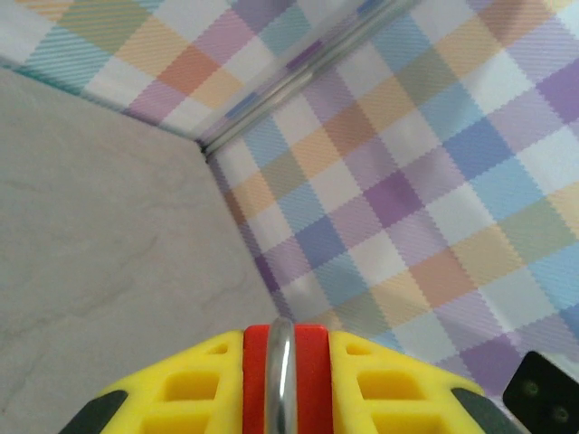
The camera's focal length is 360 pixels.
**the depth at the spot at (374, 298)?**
0.714 m

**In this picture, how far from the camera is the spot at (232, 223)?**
0.743 m

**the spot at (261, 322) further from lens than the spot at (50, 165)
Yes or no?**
yes

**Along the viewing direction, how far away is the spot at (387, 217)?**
0.713 m

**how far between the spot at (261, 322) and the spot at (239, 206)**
0.314 m

